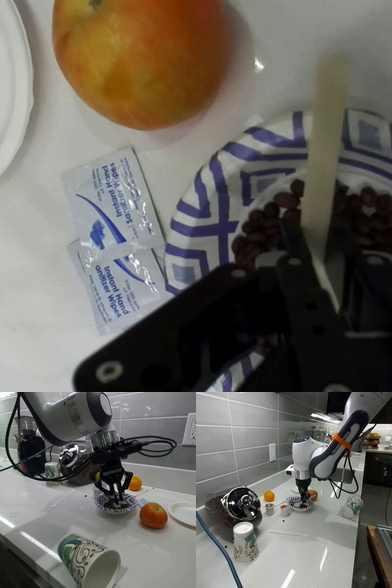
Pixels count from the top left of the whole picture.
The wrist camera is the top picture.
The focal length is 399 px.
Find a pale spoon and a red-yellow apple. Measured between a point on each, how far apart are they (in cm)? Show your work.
Pale spoon: at (329, 125), depth ≈ 14.8 cm
Red-yellow apple: at (141, 60), depth ≈ 14.7 cm
Difference in the image plane ≈ 7.3 cm
Depth difference = 14.8 − 14.7 = 0.1 cm
Distance = √(difference in the image plane² + depth difference²) = √(7.3² + 0.1²) = 7.3 cm
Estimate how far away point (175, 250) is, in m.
0.188
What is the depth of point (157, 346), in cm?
9.0
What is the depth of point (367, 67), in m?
0.185
